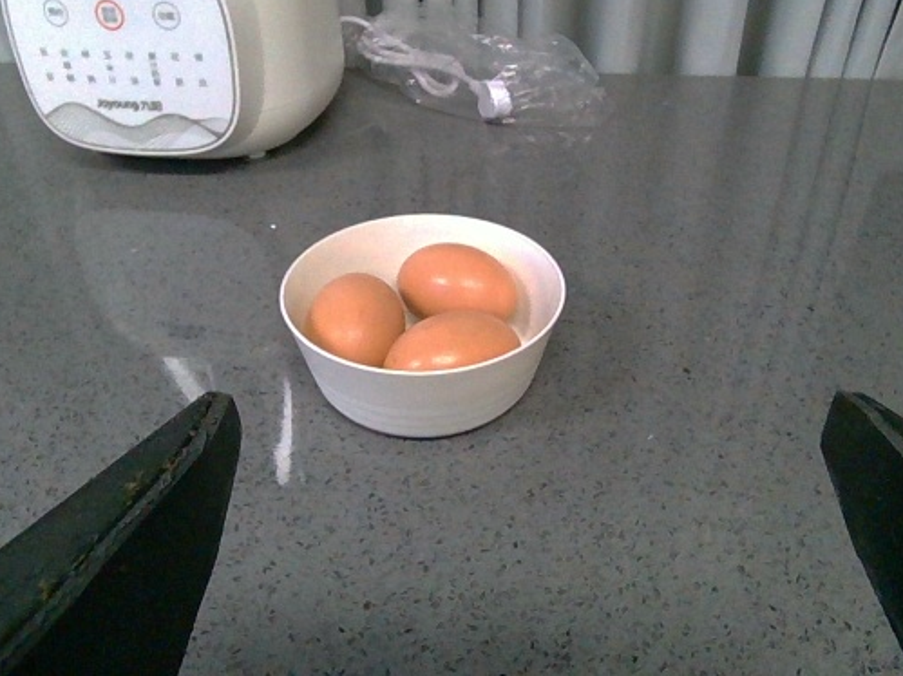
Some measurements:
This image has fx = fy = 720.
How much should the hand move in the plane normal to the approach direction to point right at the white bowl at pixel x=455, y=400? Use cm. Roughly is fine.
1 cm left; 11 cm down

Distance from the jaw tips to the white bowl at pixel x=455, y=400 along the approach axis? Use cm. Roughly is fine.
about 13 cm

